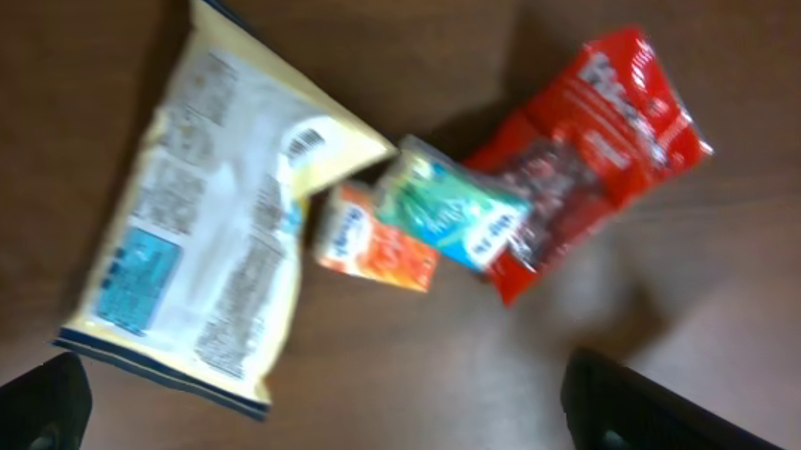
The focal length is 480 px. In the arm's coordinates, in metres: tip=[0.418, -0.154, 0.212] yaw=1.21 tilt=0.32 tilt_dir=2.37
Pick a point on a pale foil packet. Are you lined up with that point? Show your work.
Pale foil packet: at (250, 143)
Where the gripper would land: (287, 217)
Gap right in the image ≈ -0.019 m
Gap up in the image ≈ 0.039 m
Image right, in the arm's axes = (cos(yaw), sin(yaw)) = (cos(1.21), sin(1.21)) = (0.353, 0.936)
Image up, in the arm's axes = (-sin(yaw), cos(yaw)) = (-0.936, 0.353)
Move = gap right * image right + gap up * image up = -0.019 * (0.353, 0.936) + 0.039 * (-0.936, 0.353) = (-0.043, -0.004) m
Target = tip + move = (0.418, -0.154) + (-0.043, -0.004) = (0.375, -0.158) m
Distance to move = sqrt((-0.043)^2 + (-0.004)^2) = 0.043 m
Lined up (within 0.02 m)? 0.043 >= 0.02, so no
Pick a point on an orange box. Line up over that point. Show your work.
Orange box: at (363, 248)
Where the gripper would land: (287, 217)
Gap right in the image ≈ 0.047 m
Gap up in the image ≈ -0.025 m
Image right, in the arm's axes = (cos(yaw), sin(yaw)) = (cos(1.21), sin(1.21)) = (0.353, 0.936)
Image up, in the arm's axes = (-sin(yaw), cos(yaw)) = (-0.936, 0.353)
Move = gap right * image right + gap up * image up = 0.047 * (0.353, 0.936) + (-0.025) * (-0.936, 0.353) = (0.040, 0.035) m
Target = tip + move = (0.418, -0.154) + (0.040, 0.035) = (0.458, -0.119) m
Distance to move = sqrt(0.040^2 + 0.035^2) = 0.053 m
Lined up already (within 0.02 m)? 0.053 >= 0.02, so no
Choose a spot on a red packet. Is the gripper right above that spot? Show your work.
Red packet: at (601, 137)
Where the gripper would land: (287, 217)
Gap right in the image ≈ 0.189 m
Gap up in the image ≈ 0.043 m
Image right, in the arm's axes = (cos(yaw), sin(yaw)) = (cos(1.21), sin(1.21)) = (0.353, 0.936)
Image up, in the arm's axes = (-sin(yaw), cos(yaw)) = (-0.936, 0.353)
Move = gap right * image right + gap up * image up = 0.189 * (0.353, 0.936) + 0.043 * (-0.936, 0.353) = (0.026, 0.192) m
Target = tip + move = (0.418, -0.154) + (0.026, 0.192) = (0.444, 0.038) m
Distance to move = sqrt(0.026^2 + 0.192^2) = 0.194 m
Lined up (within 0.02 m)? 0.194 >= 0.02, so no
